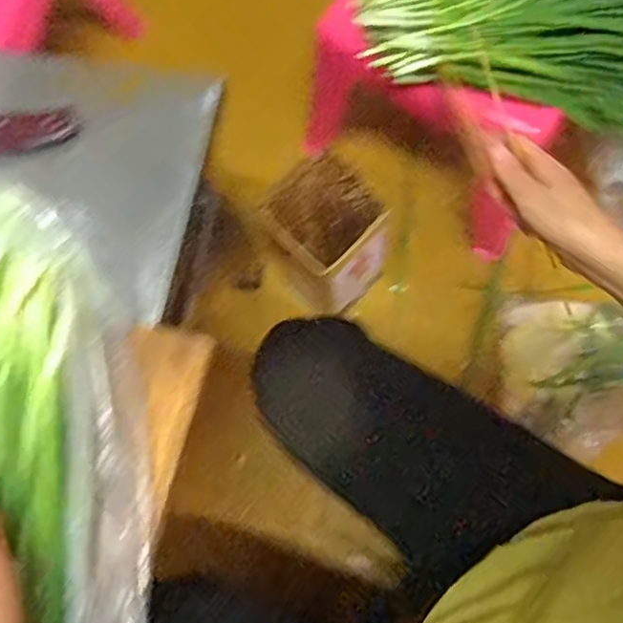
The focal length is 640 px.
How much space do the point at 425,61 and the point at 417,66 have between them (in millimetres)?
12

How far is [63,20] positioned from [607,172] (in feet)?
2.827

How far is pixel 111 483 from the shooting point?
440 millimetres

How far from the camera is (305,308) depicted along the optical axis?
106.2cm

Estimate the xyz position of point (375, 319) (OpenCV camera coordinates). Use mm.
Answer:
(96, 7, 962)

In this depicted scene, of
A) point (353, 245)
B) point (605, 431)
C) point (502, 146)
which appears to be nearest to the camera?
point (502, 146)

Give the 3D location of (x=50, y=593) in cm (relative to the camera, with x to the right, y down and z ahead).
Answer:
(-14.8, 15.7, 40.9)

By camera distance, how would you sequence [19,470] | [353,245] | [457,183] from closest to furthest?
[19,470] → [353,245] → [457,183]

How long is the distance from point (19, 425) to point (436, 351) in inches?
25.47

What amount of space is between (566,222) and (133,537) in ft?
1.198

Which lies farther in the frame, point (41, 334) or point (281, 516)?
point (281, 516)

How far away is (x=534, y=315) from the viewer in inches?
36.00

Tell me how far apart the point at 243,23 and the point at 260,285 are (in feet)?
2.890

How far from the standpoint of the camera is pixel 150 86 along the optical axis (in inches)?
43.77

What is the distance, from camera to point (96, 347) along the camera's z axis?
44.0 centimetres

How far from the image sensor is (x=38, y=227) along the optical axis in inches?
17.15

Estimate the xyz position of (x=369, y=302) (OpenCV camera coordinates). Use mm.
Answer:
(88, -18, 964)

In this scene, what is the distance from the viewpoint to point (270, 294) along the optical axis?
1045 mm

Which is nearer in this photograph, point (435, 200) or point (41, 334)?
point (41, 334)

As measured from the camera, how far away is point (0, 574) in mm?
348

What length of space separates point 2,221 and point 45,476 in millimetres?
161

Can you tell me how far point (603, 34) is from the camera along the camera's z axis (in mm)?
656

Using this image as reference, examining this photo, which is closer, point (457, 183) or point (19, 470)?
point (19, 470)
